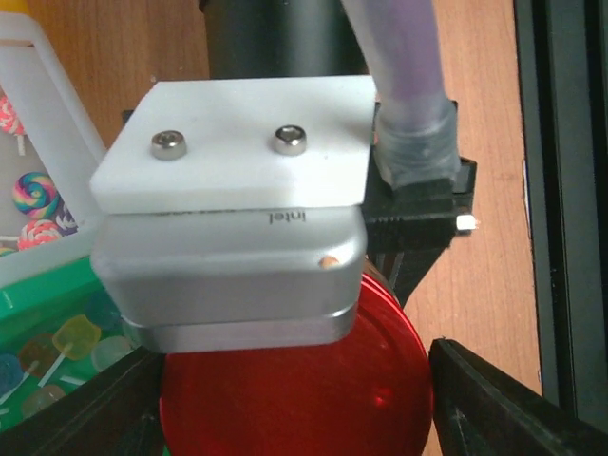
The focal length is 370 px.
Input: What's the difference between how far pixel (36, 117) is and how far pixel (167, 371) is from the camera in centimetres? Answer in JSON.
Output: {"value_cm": 8.0}
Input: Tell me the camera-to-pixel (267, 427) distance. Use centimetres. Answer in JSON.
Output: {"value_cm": 8.5}
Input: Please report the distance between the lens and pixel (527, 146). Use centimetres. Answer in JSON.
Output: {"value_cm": 21.0}
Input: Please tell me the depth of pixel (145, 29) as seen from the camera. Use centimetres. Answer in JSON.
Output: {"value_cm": 20.8}
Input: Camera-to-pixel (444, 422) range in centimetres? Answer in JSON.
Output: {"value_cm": 8.8}
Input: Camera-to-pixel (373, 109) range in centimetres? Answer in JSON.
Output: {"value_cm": 6.8}
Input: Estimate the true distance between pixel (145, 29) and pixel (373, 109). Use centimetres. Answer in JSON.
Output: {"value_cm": 19.5}
